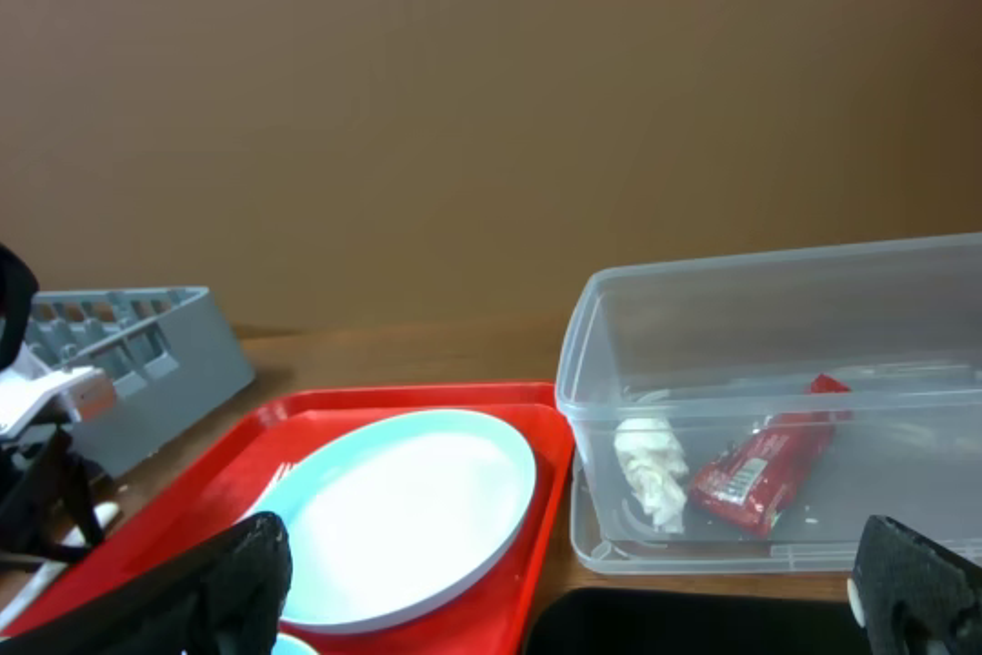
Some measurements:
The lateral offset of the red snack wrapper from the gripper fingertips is 84 millimetres to the right.
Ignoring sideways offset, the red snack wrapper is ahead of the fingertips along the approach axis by 158 millimetres.
